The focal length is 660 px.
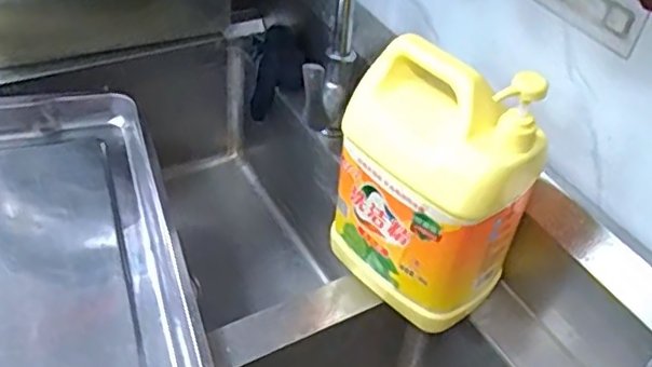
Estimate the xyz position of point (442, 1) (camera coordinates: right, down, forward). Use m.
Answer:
(0.147, -0.230, 0.830)

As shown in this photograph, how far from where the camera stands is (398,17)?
0.923 meters

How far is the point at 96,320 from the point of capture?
27.64 inches

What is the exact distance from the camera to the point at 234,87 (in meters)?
1.178

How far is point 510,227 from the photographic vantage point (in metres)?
0.666

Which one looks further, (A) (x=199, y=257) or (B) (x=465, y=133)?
(A) (x=199, y=257)

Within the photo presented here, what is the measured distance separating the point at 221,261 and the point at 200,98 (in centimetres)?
29.5

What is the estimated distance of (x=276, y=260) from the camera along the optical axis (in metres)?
1.140

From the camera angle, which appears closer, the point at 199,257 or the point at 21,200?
the point at 21,200

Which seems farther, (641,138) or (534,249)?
(534,249)

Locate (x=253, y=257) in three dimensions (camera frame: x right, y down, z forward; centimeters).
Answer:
(-12.6, 12.8, 114.0)

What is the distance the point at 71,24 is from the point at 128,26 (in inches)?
3.36

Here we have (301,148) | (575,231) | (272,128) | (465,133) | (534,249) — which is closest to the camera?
(465,133)

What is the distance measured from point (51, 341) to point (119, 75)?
531mm

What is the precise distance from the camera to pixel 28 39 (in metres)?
1.004

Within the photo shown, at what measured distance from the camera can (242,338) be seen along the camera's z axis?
0.714m

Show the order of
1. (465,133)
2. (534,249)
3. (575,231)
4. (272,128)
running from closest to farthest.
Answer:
(465,133)
(575,231)
(534,249)
(272,128)

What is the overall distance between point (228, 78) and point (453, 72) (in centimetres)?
64.4

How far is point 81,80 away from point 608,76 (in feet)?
2.506

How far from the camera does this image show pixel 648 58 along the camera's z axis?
0.600 metres

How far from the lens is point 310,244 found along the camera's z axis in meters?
1.135

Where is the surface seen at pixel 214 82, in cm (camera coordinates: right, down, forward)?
(-20.0, -18.1, 117.8)
